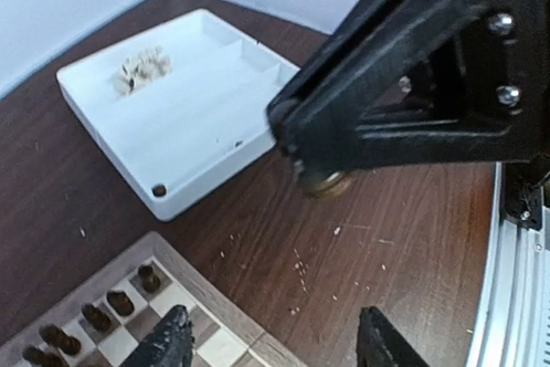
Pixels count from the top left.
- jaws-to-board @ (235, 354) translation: Left: 32 mm, down: 189 mm and forward: 106 mm
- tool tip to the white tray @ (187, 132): 384 mm
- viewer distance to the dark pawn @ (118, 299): 254 mm
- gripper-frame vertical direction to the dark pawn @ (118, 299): Down
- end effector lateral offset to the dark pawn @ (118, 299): Left: 122 mm
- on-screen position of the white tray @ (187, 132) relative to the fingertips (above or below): Above
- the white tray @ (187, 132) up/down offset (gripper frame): Down: 101 mm
